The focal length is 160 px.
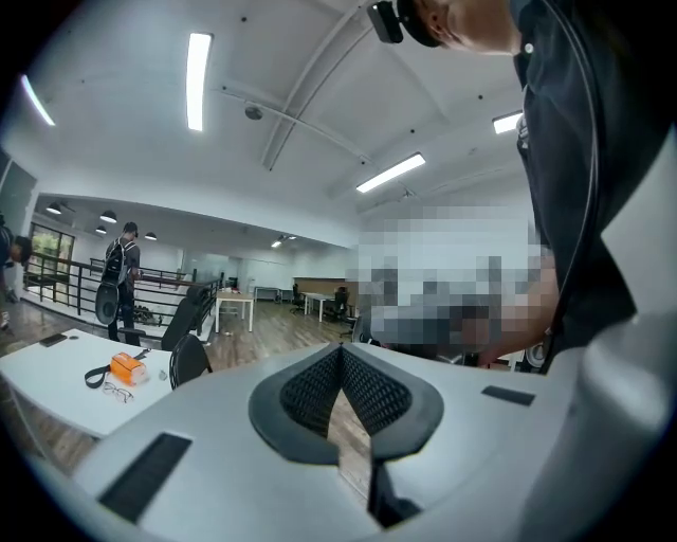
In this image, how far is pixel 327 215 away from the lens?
12.048 feet

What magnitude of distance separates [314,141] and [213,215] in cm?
211.4

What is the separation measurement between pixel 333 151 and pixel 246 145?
63.71 inches

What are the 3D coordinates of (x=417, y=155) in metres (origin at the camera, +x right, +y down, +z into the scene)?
(0.988, -1.369, 1.623)

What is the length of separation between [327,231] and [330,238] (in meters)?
0.188

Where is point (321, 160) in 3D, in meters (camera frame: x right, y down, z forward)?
(-0.309, -1.966, 2.659)

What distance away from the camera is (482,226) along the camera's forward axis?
2.153 meters

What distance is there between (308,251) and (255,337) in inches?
167.52

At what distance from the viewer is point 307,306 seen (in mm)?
5694

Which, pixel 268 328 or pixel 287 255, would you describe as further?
pixel 287 255

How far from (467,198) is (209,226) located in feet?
24.865

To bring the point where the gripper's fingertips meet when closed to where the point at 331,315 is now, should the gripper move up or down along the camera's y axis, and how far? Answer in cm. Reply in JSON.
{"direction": "down", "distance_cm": 168.1}

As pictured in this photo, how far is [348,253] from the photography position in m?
4.768

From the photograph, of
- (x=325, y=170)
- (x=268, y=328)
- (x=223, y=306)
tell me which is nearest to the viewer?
(x=325, y=170)

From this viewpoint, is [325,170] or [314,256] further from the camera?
[314,256]

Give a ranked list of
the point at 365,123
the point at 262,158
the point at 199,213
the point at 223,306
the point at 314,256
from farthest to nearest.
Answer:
the point at 314,256 > the point at 223,306 > the point at 262,158 > the point at 199,213 > the point at 365,123

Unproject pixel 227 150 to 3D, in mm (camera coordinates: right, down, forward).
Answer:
(-2130, -2228, 2330)

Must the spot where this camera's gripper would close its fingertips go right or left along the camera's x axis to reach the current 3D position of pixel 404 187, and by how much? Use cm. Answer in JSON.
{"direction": "right", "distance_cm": 124.3}

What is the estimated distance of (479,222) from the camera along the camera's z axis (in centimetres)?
219.8

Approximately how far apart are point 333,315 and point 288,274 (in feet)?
9.412

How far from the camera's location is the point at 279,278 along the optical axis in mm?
6589

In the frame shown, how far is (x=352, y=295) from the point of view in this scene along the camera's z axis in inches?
180.69

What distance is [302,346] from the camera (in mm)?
2702

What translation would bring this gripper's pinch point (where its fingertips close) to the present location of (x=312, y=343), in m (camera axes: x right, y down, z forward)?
(-0.500, 1.489, 2.818)

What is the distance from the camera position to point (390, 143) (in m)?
2.086

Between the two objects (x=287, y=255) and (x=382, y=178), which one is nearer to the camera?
(x=382, y=178)

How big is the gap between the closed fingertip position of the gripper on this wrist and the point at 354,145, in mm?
2905
